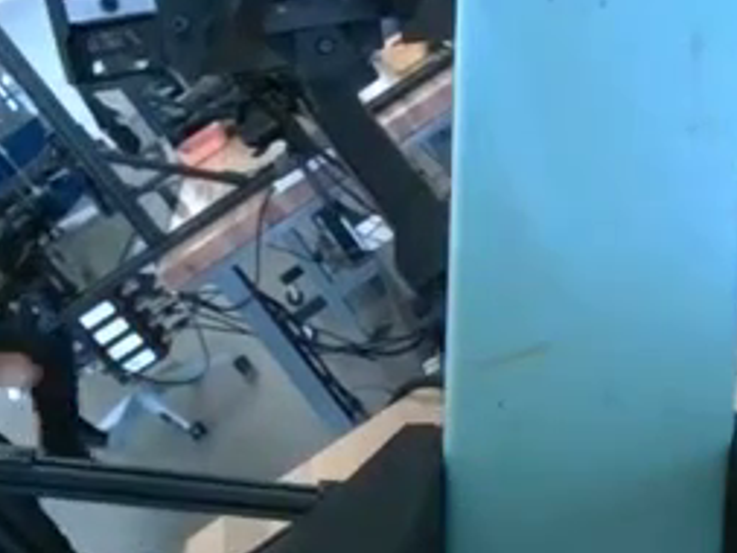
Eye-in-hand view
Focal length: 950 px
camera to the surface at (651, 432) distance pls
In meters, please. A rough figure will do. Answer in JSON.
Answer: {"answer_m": 0.09}
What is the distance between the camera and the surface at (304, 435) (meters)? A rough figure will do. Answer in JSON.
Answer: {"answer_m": 2.76}
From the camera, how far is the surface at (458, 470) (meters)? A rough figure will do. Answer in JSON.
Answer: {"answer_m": 0.09}
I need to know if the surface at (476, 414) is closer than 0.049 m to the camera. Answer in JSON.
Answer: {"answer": false}
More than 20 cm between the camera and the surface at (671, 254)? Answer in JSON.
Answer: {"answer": false}
